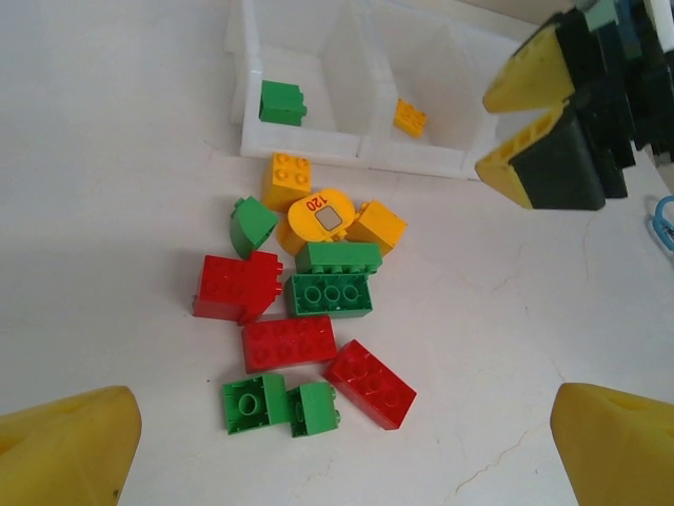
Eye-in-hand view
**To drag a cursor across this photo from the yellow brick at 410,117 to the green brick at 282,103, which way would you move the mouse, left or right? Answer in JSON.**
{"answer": "left"}

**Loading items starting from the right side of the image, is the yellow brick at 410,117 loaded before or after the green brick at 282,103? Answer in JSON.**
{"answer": "before"}

